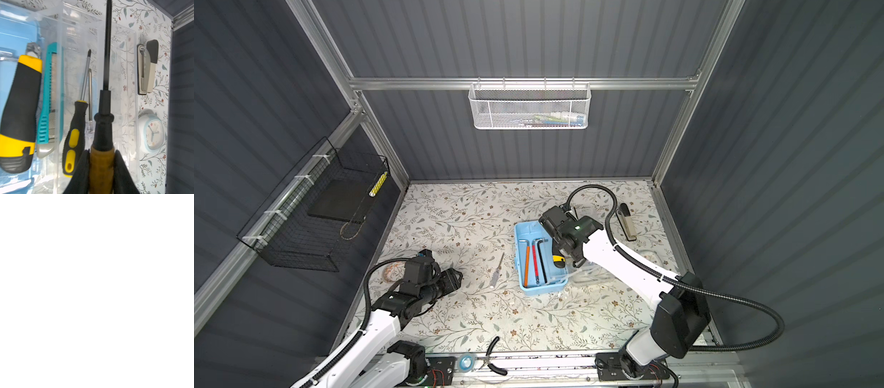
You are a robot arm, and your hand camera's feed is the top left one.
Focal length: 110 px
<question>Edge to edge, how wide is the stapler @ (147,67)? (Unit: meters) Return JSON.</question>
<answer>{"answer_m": 0.054}</answer>
